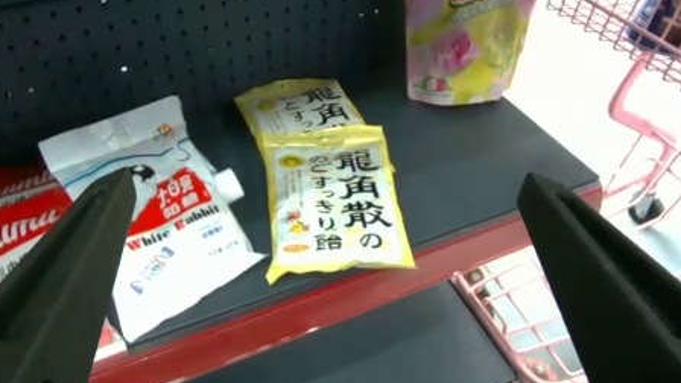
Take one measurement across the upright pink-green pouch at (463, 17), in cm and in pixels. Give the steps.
Physical size ≈ 14.6 cm
Endpoints: (406, 17), (529, 17)
Size in the image = 529 − 406 = 123 px
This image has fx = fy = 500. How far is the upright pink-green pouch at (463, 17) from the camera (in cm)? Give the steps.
Distance = focal length × physical size ÷ size in the image = 500 × 14.6 ÷ 123 = 59.3 cm
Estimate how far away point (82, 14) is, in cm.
48.5
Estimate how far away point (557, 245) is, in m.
0.111
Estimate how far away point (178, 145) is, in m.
0.494
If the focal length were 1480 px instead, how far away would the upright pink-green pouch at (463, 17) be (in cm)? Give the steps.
Distance = focal length × physical size ÷ size in the image = 1480 × 14.6 ÷ 123 = 175.7 cm
